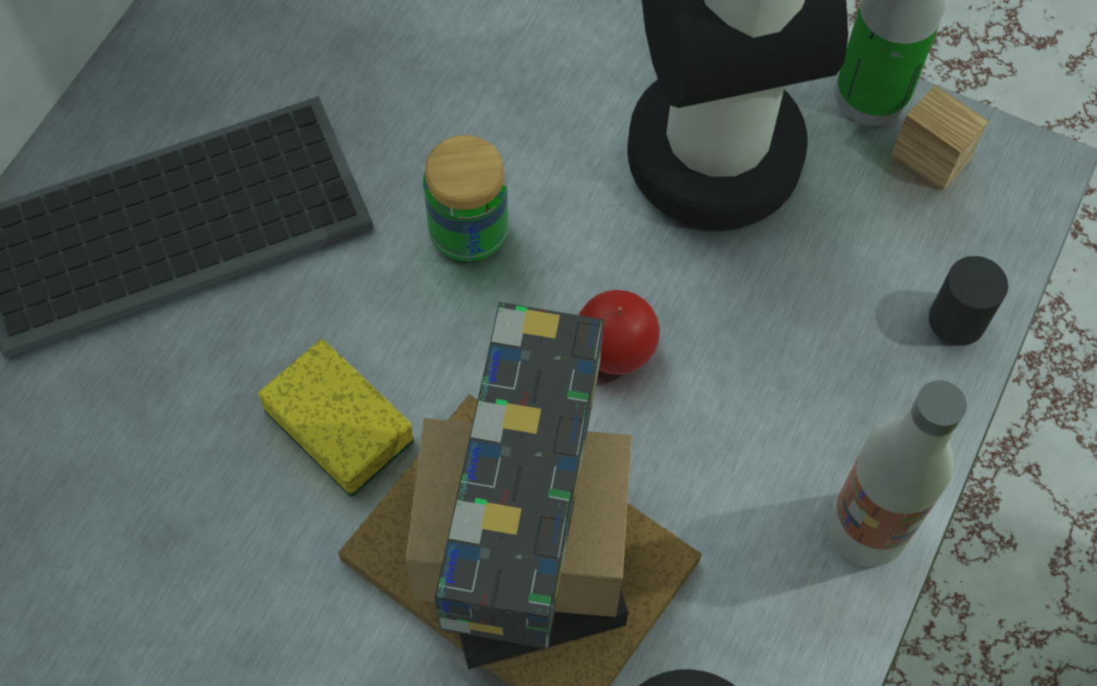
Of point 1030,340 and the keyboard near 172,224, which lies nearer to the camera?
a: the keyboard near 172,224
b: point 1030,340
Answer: a
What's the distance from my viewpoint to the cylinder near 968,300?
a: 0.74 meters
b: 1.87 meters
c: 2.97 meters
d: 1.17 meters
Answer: d
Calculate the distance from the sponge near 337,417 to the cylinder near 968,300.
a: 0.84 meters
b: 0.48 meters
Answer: b
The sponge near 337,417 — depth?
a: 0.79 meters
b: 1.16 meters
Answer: b
